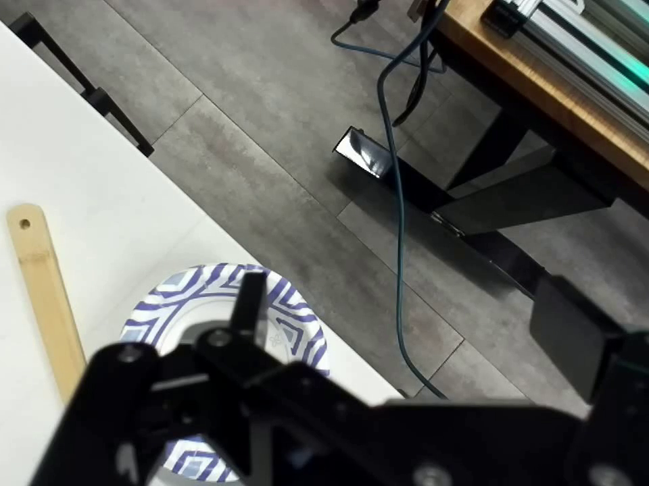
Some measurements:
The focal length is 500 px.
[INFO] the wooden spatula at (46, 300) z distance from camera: 14.2 in
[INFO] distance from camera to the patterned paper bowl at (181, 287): 13.6 in
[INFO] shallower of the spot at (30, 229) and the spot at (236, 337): the spot at (236, 337)
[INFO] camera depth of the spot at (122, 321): 14.6 in
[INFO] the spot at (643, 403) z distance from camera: 3.5 in
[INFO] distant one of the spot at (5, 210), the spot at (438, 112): the spot at (438, 112)
